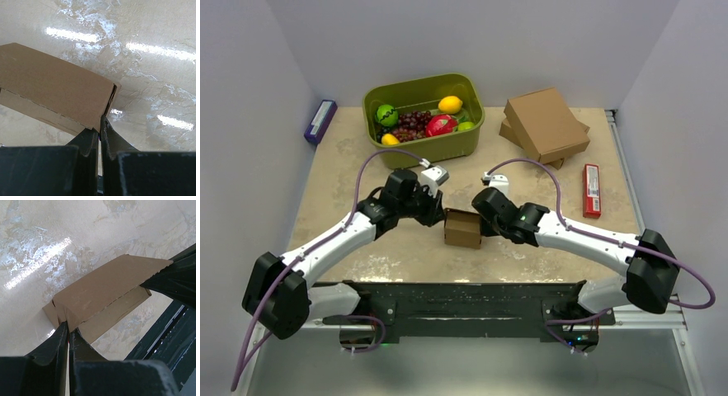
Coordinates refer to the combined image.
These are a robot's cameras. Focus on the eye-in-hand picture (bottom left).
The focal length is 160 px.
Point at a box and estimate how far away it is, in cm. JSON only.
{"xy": [104, 291], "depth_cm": 13.7}
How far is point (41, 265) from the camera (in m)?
0.255
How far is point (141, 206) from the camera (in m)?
0.328
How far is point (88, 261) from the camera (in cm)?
28.4
